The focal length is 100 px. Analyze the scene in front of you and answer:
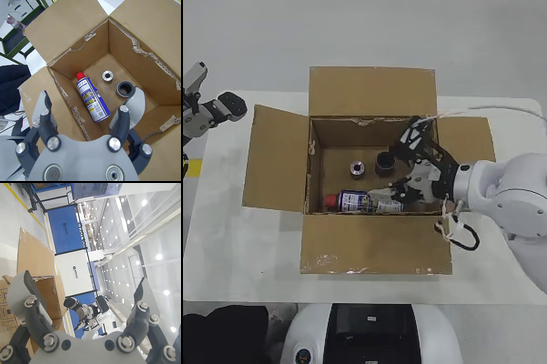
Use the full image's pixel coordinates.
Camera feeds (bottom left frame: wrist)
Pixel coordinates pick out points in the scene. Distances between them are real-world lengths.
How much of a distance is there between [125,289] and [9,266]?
20.894ft

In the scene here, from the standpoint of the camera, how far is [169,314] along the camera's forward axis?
402.7cm

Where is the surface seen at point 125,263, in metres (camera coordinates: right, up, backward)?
(2.027, 0.560, -5.899)

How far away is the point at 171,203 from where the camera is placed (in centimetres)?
323.8

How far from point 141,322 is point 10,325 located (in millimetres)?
280

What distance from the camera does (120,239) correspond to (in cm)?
569.9

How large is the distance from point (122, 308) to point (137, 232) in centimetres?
454.2

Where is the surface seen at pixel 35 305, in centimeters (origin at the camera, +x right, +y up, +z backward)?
(-4.4, -2.5, -7.9)

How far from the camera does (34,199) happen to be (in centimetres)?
239.7

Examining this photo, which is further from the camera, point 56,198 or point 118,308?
point 118,308

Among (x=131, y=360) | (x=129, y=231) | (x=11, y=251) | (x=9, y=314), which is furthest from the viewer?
(x=129, y=231)

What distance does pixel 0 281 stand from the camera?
22.8 centimetres

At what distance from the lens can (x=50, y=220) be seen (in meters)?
3.251

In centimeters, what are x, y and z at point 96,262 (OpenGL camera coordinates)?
(36.2, 66.5, -633.8)

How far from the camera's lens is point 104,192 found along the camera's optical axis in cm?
237.7

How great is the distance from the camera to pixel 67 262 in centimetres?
323.2

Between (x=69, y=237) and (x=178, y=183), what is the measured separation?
3.823 m

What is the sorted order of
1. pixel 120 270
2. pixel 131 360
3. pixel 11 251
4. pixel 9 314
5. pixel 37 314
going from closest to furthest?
pixel 131 360 < pixel 37 314 < pixel 9 314 < pixel 11 251 < pixel 120 270

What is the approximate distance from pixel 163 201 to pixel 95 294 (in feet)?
13.252

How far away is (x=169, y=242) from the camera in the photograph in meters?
3.745

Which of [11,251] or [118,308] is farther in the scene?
[118,308]

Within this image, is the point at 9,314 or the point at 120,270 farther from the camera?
the point at 120,270

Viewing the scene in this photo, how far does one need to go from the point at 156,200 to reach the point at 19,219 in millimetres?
4534
